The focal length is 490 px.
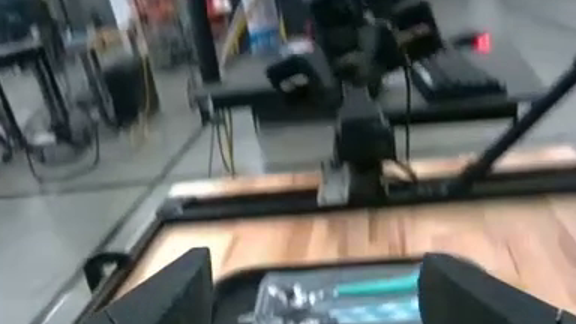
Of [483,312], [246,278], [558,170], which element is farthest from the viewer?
[558,170]

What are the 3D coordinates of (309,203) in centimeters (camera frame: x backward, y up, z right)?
(-81.4, -7.0, 3.6)

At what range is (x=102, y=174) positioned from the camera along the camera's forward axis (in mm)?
3631

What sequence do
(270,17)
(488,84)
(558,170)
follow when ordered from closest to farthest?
(558,170) → (488,84) → (270,17)

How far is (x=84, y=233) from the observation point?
2.840 meters

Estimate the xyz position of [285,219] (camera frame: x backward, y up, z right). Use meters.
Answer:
(-0.795, -0.095, -0.004)

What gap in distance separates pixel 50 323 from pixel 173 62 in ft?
10.418

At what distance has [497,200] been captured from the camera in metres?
0.738

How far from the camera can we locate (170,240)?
0.799 meters

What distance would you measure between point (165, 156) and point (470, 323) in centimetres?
379.2

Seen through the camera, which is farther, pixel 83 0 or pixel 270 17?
pixel 83 0

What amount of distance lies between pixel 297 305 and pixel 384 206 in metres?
0.263

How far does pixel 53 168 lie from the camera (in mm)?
3949

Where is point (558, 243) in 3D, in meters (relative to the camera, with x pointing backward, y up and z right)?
(-0.619, -0.104, 0.343)

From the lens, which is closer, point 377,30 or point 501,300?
point 501,300

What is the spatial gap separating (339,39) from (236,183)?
0.485 meters

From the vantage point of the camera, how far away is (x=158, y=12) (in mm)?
4591

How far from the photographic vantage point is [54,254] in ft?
8.694

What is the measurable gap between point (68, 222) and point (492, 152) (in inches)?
112.63

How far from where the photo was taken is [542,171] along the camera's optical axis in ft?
2.533

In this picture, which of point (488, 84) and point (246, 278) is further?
point (488, 84)

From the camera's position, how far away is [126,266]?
0.726 meters

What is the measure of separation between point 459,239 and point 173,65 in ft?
14.685
